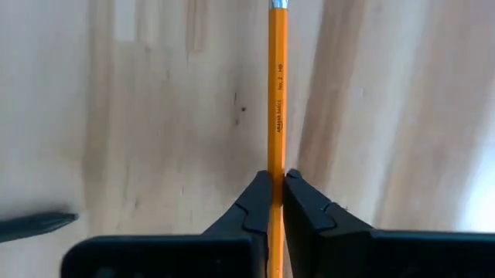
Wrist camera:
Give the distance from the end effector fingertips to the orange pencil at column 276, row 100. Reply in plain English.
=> 3.7 cm in a straight line.
